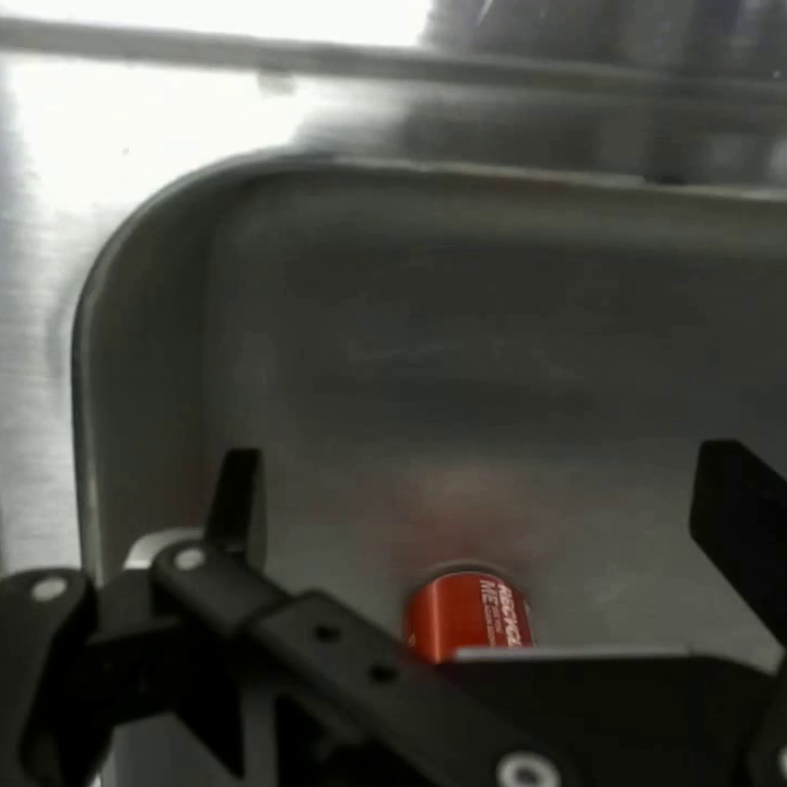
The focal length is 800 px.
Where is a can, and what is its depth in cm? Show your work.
Location: (465, 613)
Edges: (405, 623), (525, 600)
Span in pixels = √((525 - 405)² + (623 - 600)²) = 122 px
True span ≈ 5.2 cm
Distance from the camera = focal length × true span / span in pixels = 800 × 5.2 / 122 = 34.1 cm
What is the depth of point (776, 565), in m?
0.131
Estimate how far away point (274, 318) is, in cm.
28.7
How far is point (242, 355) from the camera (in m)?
0.289
